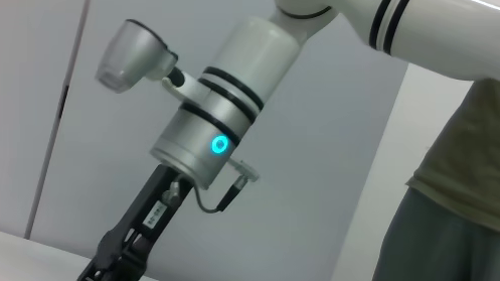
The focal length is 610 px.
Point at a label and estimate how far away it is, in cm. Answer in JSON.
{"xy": [159, 208], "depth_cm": 46.6}
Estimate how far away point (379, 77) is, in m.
0.735
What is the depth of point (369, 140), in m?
0.750
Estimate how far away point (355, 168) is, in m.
0.756
